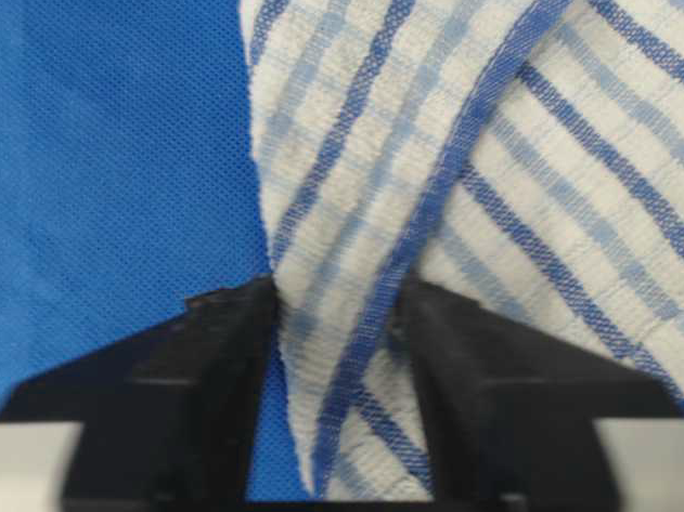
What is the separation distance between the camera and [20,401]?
82 mm

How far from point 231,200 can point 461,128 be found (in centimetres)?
5.8

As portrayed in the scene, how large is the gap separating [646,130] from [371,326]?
7.7 centimetres

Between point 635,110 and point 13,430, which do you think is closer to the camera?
point 13,430

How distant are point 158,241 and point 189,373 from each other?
0.276ft

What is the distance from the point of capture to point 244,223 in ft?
0.567

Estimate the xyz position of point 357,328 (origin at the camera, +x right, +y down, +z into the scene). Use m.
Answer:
(0.003, 0.016, 0.157)

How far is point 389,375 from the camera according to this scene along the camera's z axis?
0.530 ft

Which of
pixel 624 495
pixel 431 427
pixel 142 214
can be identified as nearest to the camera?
pixel 624 495

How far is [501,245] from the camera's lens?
160mm

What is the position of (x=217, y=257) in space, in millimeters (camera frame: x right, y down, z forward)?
(-30, 0, 172)

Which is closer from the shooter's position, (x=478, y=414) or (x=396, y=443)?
(x=478, y=414)

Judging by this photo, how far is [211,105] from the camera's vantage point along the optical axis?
0.573ft

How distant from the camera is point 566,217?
160 millimetres

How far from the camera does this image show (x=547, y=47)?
0.166 meters

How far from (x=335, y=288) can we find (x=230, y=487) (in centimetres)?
5.2

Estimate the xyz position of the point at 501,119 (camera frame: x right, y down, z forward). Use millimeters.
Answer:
(37, -32, 164)

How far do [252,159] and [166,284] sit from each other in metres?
0.037

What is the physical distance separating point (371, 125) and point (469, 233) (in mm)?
33

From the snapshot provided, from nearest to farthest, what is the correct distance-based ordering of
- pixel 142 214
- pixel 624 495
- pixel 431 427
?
pixel 624 495 < pixel 431 427 < pixel 142 214

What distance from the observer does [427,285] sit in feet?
0.481

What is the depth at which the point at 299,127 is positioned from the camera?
0.160m

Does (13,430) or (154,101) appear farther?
(154,101)
